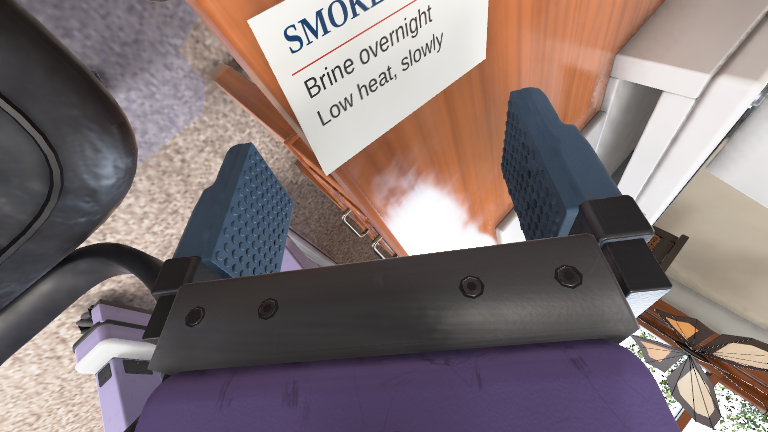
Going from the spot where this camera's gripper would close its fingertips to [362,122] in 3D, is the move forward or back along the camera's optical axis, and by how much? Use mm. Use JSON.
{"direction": "forward", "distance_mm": 33}

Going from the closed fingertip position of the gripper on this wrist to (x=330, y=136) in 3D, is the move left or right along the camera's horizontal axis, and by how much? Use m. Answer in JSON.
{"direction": "left", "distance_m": 0.026}

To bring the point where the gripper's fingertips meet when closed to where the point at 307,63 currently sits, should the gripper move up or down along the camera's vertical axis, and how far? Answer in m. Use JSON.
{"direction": "up", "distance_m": 0.036}

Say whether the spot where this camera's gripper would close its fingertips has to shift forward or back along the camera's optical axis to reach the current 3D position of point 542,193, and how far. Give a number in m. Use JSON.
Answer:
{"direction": "back", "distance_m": 0.039}

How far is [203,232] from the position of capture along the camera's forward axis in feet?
0.31

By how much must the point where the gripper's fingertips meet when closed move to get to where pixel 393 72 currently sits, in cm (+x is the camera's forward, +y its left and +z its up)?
(2.8, -0.5, 4.7)

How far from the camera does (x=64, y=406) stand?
101.9 cm

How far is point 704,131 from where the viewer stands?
33.5 centimetres

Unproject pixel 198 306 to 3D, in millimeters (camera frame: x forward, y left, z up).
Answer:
(73, 43, -21)

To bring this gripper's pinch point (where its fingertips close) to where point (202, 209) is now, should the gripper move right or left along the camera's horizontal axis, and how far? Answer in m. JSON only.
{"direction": "left", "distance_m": 0.058}

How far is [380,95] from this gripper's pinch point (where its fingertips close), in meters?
0.05

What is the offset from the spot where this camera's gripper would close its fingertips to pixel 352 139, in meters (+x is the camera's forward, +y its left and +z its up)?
(0.034, 0.016, 0.015)

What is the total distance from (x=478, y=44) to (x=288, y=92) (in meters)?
0.12

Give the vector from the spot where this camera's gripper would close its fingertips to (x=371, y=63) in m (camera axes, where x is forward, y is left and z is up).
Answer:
(0.017, 0.006, 0.046)

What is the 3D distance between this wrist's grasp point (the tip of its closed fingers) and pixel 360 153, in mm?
47

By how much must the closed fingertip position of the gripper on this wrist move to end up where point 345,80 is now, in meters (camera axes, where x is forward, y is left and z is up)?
(0.013, 0.017, 0.036)

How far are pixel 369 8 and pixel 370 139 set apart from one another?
0.197ft

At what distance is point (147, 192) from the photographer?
84.2 cm

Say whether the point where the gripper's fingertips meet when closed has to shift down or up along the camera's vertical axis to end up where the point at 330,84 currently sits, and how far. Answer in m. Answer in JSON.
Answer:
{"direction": "up", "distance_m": 0.033}

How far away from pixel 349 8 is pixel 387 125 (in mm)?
60
